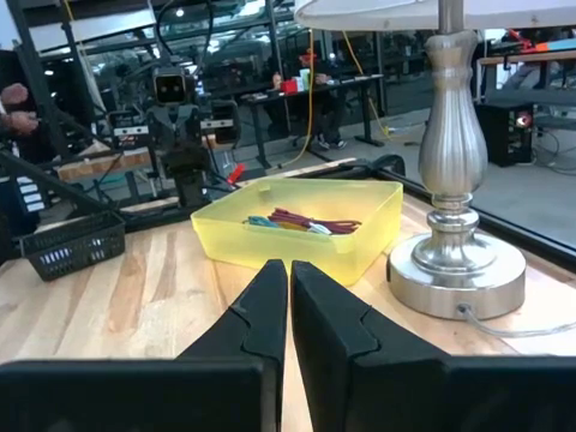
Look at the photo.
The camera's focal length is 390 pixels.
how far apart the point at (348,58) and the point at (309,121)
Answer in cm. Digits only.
101

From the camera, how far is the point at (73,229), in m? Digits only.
0.66

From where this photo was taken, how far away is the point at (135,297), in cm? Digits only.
50

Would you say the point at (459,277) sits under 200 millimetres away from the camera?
no

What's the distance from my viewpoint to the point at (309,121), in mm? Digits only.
4323

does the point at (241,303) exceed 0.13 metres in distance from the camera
no

